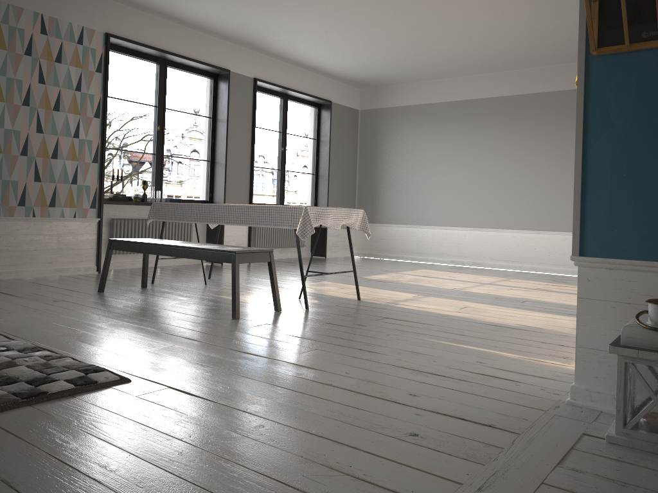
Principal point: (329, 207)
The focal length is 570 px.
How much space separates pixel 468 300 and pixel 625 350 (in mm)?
3290

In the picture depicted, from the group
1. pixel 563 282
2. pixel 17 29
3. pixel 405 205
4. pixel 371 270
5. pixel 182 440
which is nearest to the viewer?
pixel 182 440

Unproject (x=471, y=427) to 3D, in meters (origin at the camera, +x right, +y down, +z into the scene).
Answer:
(0.50, 0.77, 1.99)

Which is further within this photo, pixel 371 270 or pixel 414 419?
pixel 371 270

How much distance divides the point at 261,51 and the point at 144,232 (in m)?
3.04

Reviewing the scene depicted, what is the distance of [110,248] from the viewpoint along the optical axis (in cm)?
479

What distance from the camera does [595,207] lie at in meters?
2.27

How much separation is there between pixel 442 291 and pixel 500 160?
3.68 m

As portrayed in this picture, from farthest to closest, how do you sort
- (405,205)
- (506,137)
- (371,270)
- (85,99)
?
(405,205) > (506,137) > (371,270) > (85,99)

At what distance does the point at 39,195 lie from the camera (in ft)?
18.6

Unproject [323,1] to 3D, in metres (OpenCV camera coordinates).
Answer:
(-0.06, -2.20, 6.07)

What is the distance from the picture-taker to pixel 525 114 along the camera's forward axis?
27.7 ft

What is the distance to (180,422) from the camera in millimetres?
1942

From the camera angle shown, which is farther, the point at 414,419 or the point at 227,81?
the point at 227,81

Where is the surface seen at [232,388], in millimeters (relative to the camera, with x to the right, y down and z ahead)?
(-395, 743, 2339)

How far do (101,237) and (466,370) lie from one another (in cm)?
468

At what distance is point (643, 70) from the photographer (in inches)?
85.8

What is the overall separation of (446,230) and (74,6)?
608 cm

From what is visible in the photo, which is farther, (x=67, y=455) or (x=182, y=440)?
(x=182, y=440)

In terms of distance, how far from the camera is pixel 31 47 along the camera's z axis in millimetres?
5581

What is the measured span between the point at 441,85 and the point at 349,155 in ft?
6.44

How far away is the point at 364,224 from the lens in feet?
16.1

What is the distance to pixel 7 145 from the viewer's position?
5.42 m
